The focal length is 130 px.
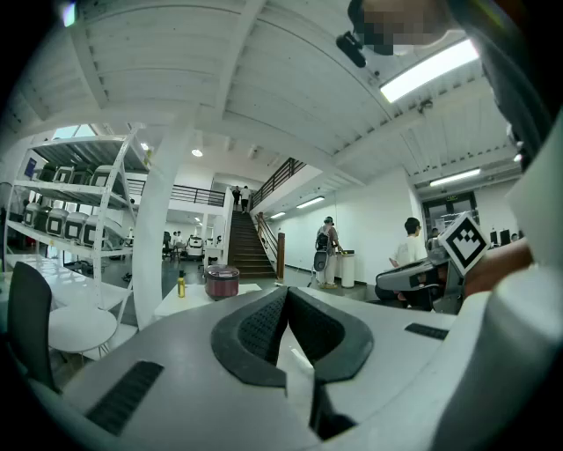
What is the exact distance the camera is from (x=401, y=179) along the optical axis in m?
2.144

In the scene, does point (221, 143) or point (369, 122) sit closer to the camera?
point (369, 122)

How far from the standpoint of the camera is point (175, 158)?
110.4cm

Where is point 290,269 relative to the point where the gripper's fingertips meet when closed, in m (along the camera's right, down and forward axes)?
(0.219, 1.714, 4.854)

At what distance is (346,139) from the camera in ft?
6.067

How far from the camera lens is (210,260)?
12.762 ft

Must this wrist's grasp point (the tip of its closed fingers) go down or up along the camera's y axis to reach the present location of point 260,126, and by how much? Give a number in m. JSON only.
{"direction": "up", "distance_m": 1.437}

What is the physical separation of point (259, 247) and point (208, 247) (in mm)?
1947

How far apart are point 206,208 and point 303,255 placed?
211.63 inches

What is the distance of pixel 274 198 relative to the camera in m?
4.447

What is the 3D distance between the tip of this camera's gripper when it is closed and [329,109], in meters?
2.053

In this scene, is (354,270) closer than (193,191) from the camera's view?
Yes

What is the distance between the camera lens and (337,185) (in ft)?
11.336

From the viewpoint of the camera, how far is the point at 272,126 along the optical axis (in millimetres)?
1696

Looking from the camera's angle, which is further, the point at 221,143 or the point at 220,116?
the point at 221,143

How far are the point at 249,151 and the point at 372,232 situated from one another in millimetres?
7442

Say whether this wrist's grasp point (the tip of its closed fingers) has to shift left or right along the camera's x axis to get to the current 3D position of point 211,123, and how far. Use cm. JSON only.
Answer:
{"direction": "left", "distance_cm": 94.4}

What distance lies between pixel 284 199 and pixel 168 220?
6344 mm

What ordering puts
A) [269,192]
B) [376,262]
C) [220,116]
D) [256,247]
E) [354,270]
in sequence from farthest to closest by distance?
[269,192], [256,247], [354,270], [376,262], [220,116]

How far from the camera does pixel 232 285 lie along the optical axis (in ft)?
2.728

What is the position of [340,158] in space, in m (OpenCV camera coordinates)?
(0.993, -1.162, 2.114)

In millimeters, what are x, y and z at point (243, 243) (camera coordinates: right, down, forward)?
(-1503, 726, 4634)

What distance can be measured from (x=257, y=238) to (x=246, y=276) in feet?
6.753

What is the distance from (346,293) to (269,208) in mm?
3944

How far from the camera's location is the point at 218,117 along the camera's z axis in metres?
1.303

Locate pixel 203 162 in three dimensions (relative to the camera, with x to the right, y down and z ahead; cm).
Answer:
(-462.4, -347.6, 647.5)

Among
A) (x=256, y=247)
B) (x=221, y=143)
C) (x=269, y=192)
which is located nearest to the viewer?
(x=256, y=247)
